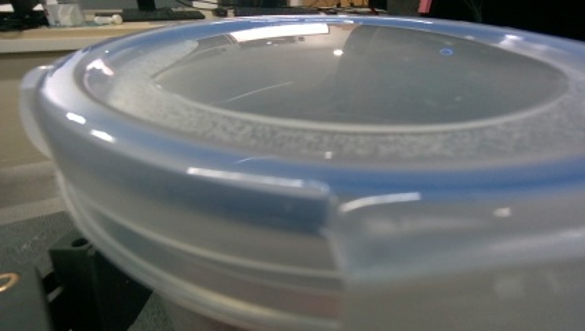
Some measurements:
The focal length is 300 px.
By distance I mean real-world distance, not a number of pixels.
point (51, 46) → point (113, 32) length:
0.201 meters.
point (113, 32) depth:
1.101 meters.
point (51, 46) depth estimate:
1.009 meters.
